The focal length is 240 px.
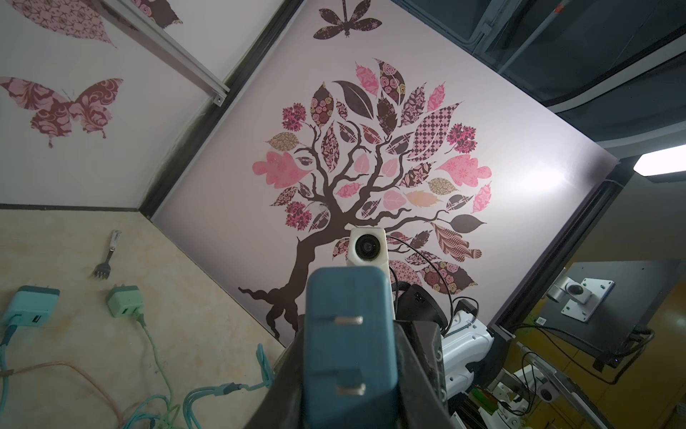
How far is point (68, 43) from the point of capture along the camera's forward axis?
435 millimetres

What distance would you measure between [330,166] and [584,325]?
73.2 centimetres

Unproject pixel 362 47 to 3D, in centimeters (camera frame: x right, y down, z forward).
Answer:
(4.8, -45.1, 73.8)

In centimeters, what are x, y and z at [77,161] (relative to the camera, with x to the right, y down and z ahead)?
(-62.2, -9.0, 55.1)

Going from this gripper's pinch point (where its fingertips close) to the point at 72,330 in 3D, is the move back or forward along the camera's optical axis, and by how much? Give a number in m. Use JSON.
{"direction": "forward", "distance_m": 0.268}

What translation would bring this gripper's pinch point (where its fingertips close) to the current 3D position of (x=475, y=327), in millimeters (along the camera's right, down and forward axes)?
(211, 138, 297)

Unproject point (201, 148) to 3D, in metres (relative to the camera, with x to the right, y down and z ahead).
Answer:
(-0.472, -0.168, 0.775)

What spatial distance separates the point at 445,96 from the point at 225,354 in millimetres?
830

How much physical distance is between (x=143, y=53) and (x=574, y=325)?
1180 millimetres

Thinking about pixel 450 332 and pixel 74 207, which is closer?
pixel 450 332

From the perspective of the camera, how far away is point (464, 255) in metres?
0.680

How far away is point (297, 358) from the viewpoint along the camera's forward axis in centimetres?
7.3

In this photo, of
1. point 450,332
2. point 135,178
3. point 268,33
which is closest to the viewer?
point 450,332

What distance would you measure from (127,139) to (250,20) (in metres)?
0.458

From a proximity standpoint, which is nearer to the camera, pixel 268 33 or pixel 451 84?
pixel 451 84

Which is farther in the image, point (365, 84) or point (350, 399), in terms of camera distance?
point (365, 84)

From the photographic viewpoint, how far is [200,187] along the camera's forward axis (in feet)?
2.531

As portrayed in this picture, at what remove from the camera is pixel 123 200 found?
27.19 inches

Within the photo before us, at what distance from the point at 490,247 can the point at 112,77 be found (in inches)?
39.28

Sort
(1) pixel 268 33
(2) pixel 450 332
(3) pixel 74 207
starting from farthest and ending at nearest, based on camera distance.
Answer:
(1) pixel 268 33 → (3) pixel 74 207 → (2) pixel 450 332

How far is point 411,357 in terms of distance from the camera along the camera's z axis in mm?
73

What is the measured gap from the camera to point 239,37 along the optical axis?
702mm

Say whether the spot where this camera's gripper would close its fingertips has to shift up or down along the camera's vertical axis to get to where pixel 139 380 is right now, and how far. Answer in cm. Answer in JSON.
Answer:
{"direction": "down", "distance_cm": 20.3}

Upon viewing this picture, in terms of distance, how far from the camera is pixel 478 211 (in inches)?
26.83

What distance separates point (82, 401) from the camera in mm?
308

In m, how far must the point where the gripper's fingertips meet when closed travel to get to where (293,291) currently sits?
0.682

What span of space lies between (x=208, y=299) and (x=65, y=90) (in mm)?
498
